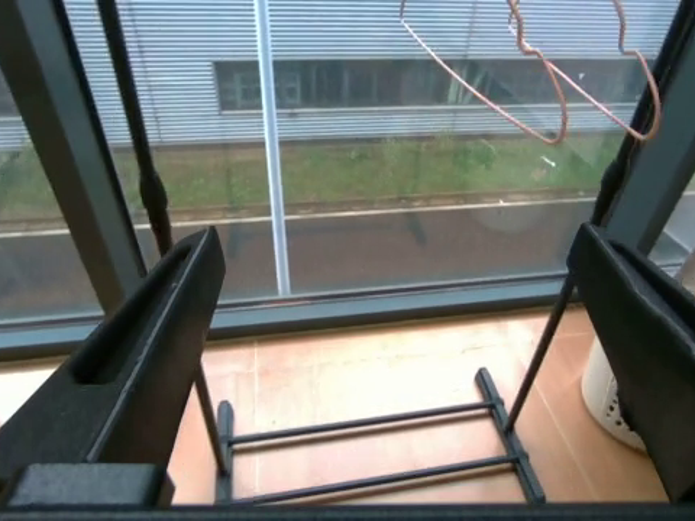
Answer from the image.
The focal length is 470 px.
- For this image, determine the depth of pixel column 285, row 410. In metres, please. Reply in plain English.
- Pixel column 285, row 410 sits 1.33 meters from the camera.
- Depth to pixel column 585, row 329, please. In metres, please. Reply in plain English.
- The distance from the camera to pixel column 585, row 329 is 1.59 meters.
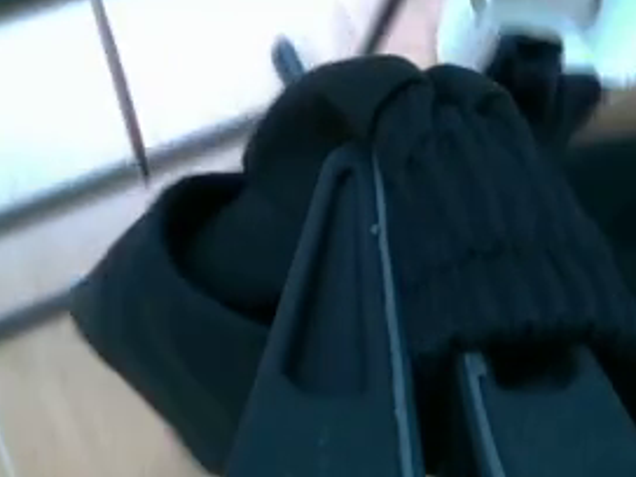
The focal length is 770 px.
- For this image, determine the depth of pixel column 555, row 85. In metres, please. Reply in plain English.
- Pixel column 555, row 85 sits 1.11 meters from the camera.
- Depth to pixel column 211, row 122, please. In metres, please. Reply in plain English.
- The distance from the camera to pixel column 211, row 122 is 1.34 meters.
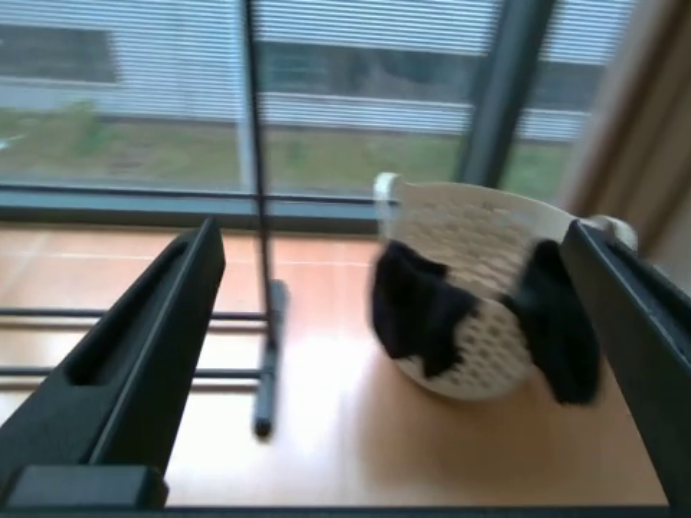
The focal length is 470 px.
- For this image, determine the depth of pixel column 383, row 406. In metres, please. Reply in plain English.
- Pixel column 383, row 406 sits 0.92 meters from the camera.
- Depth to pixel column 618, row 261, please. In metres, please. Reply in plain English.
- The distance from the camera to pixel column 618, row 261 is 0.17 meters.
